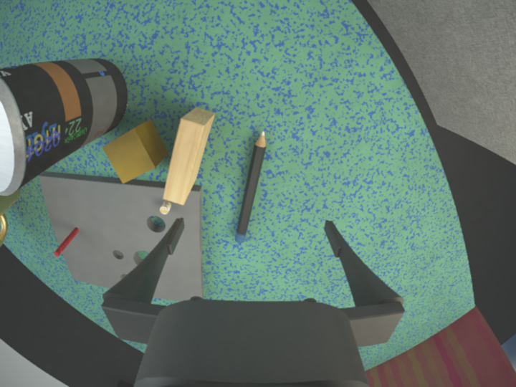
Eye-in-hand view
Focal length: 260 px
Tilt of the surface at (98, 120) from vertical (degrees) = 0
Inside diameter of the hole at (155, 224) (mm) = 19
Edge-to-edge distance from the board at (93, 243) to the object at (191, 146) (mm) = 6
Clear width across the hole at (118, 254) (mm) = 13
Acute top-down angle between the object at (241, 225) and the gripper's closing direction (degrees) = 79
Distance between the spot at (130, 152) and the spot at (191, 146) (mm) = 54
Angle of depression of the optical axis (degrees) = 63
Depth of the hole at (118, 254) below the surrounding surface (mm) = 6
